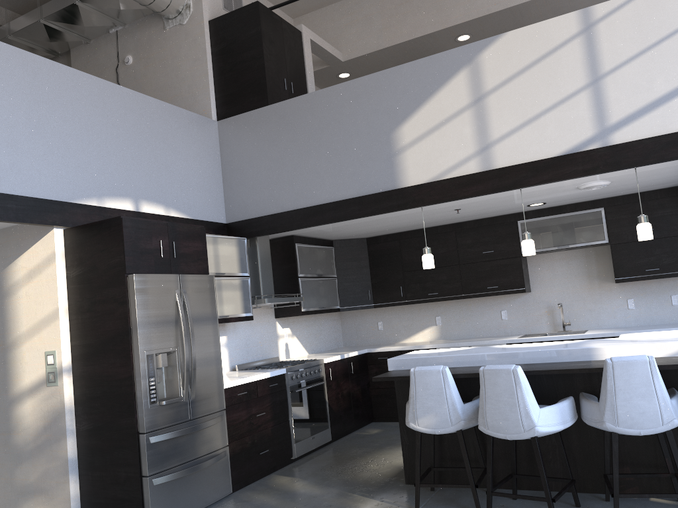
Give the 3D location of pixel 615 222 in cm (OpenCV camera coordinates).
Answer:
(292, -43, 619)

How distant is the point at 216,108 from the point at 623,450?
16.1 feet

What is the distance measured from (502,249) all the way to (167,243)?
3.91 metres

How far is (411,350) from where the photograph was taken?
6885 mm

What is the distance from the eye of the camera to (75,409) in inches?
169

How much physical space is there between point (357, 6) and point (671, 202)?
4.45 m

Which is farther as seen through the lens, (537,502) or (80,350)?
(80,350)

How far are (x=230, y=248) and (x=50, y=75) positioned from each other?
2.05m

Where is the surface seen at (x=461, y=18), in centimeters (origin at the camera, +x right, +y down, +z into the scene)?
(144, -290, 694)

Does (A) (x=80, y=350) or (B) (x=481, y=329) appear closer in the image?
(A) (x=80, y=350)

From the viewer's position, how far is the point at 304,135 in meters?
5.69

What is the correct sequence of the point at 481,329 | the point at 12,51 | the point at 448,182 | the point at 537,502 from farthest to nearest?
the point at 481,329 > the point at 448,182 > the point at 12,51 > the point at 537,502

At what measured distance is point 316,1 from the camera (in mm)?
7666

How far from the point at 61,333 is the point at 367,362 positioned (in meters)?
3.77

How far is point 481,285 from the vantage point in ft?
22.5

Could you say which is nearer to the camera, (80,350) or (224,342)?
(80,350)

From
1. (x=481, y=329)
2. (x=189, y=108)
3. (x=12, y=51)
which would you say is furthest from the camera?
(x=481, y=329)

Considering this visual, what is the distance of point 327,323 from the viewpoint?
7738 millimetres

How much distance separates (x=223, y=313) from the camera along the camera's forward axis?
5351 mm

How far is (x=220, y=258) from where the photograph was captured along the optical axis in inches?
213

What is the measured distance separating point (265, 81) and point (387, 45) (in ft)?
7.01

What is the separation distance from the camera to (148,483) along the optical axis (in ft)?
12.9

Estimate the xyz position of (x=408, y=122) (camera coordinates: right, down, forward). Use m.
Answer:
(0.61, -1.25, 5.19)
